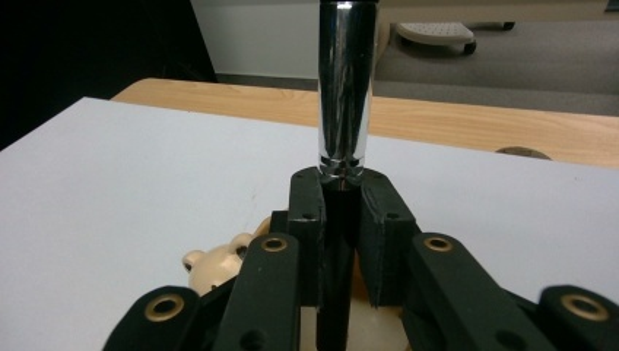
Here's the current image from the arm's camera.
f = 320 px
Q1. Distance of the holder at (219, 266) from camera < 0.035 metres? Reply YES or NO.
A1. NO

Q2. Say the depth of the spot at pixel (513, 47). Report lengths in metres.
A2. approx. 1.572 metres

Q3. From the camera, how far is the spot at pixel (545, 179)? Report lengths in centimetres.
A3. approx. 22.6 centimetres

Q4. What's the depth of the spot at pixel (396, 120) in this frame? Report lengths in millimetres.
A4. approx. 332 millimetres

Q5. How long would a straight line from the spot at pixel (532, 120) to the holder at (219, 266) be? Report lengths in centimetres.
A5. approx. 33.2 centimetres

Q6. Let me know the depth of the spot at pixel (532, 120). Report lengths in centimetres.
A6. approx. 30.1 centimetres

